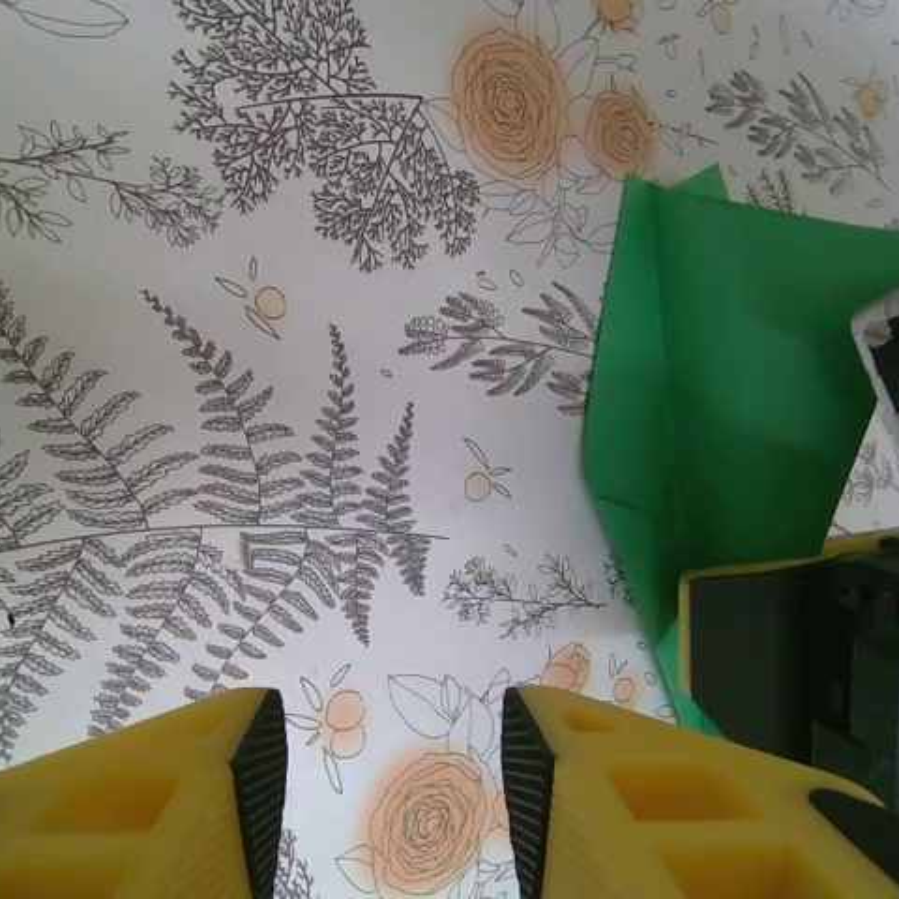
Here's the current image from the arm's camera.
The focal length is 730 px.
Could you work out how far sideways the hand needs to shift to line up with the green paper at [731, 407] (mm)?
100 millimetres to the right, more or less.
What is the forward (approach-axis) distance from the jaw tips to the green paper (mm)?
128 millimetres or so.
